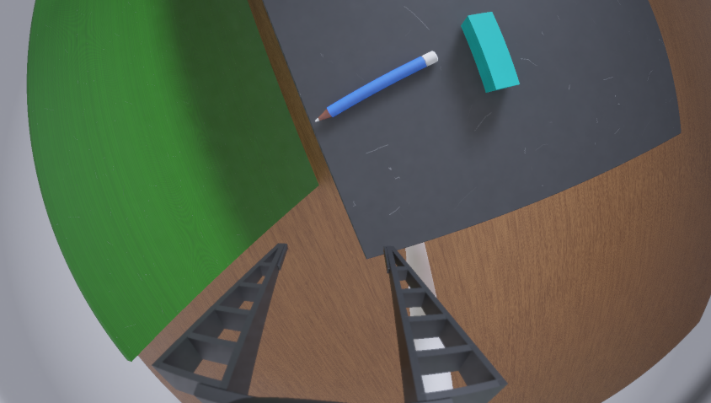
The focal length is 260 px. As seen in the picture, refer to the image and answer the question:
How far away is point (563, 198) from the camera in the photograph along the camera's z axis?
3.658ft

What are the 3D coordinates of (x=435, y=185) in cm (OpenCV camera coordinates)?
(8.5, -1.7, 26.9)

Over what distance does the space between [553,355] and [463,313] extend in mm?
1144

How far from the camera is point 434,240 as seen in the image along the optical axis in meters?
1.288

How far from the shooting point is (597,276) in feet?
3.933

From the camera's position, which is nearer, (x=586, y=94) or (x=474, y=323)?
(x=586, y=94)

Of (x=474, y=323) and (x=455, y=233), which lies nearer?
(x=455, y=233)

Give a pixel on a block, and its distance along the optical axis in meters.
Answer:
(489,51), 0.194 meters

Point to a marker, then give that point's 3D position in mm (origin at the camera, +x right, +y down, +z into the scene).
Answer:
[379,84], at (23, -114, 236)

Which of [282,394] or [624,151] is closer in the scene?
[624,151]

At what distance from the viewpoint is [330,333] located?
1576 mm

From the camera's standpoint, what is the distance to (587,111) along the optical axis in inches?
8.36

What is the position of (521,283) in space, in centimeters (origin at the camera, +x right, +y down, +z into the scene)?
(99.9, 49.6, 129.1)

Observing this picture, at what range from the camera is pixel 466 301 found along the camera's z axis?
4.496 ft

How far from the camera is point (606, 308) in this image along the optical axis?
4.111 ft

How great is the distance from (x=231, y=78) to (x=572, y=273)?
6.873 ft

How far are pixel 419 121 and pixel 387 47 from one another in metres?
0.085

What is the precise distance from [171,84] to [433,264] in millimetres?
1367

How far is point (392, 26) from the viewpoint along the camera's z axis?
0.740 feet
